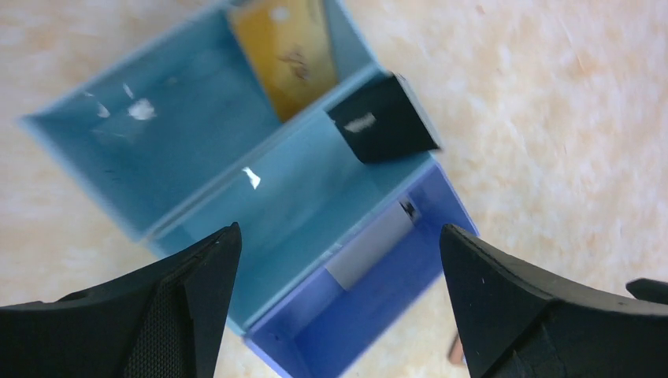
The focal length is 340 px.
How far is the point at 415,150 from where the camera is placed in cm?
22.8

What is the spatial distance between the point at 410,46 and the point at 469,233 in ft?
0.70

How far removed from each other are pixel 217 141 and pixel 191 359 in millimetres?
173

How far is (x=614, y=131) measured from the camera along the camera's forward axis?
40.6 centimetres

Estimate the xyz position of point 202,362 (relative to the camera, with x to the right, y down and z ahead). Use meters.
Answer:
(-0.044, 0.055, 0.107)

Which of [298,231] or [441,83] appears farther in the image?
[441,83]

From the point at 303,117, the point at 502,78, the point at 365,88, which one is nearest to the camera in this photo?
the point at 303,117

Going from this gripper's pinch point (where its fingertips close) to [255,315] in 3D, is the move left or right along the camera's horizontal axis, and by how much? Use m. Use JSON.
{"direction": "left", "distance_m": 0.049}

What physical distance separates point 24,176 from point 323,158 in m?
0.20

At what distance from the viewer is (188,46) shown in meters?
0.20

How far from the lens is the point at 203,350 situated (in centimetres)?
10.8

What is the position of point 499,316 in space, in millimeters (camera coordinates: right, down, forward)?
(44, 35, 93)

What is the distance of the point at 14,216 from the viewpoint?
0.21 m

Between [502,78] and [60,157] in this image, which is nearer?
[60,157]

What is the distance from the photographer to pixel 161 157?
0.23 m

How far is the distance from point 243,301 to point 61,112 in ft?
0.47

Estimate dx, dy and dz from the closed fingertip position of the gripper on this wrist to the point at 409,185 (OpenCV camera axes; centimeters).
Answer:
(4.6, -2.2, 7.7)

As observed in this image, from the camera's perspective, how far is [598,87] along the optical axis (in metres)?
0.39

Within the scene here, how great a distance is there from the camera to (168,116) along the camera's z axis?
23.2 cm

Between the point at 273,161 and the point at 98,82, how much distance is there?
0.405 ft

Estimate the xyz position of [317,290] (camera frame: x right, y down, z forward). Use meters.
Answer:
(-0.019, 0.086, 0.287)

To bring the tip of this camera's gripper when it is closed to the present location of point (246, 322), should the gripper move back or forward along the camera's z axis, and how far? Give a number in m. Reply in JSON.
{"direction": "forward", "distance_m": 0.047}

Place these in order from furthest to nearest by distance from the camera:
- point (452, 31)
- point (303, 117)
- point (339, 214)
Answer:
point (452, 31) > point (339, 214) > point (303, 117)

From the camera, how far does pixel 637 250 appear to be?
456 millimetres

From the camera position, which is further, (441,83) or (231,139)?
(441,83)

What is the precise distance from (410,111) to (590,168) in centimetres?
32.1

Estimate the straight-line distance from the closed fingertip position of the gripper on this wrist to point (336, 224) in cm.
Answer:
8.6
